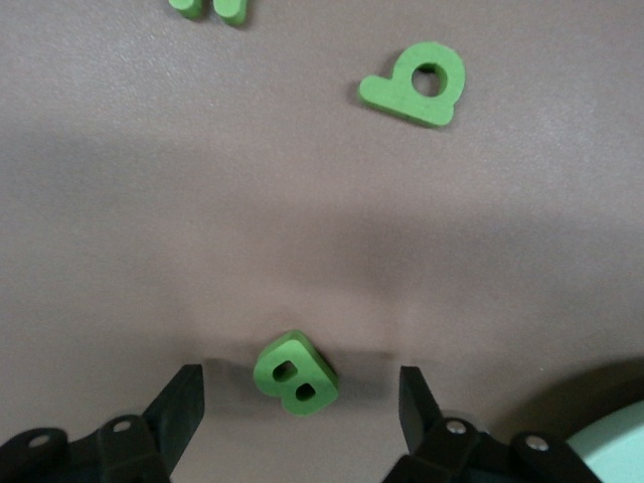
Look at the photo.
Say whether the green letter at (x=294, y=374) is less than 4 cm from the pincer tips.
yep
